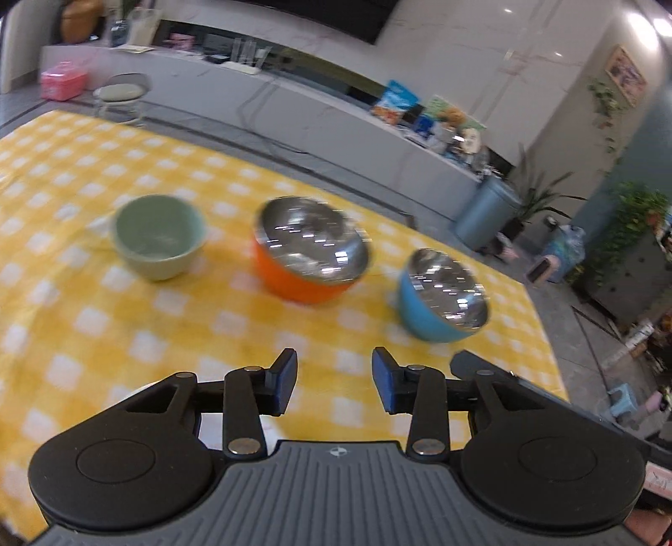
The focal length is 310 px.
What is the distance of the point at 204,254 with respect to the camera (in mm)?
316

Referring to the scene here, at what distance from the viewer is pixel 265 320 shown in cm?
29.6

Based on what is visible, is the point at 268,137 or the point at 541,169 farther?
the point at 541,169

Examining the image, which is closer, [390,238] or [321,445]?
[321,445]

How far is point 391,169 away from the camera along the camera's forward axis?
1571 millimetres

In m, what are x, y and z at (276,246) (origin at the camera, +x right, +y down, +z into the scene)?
(-0.062, -0.035, 0.319)

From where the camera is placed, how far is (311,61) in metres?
1.398

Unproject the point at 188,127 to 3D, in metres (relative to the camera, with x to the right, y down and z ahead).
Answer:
(-0.713, -0.733, 1.259)

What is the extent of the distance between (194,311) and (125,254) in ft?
0.274

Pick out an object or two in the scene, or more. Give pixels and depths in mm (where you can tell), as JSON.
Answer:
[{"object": "orange bowl", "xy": [311, 248], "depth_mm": 339}, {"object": "blue bowl", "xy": [441, 290], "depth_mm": 387}, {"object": "green bowl", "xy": [158, 242], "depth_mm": 283}, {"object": "yellow checked table", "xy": [63, 328]}]

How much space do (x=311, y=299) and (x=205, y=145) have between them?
123.0cm

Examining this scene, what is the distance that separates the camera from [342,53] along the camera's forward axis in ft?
4.445

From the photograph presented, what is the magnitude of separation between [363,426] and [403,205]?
1467mm

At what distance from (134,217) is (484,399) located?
12.31 inches

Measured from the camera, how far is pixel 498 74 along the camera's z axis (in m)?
1.320

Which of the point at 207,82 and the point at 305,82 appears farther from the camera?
the point at 305,82

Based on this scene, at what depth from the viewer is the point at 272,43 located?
1.313 meters

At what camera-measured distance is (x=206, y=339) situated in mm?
255
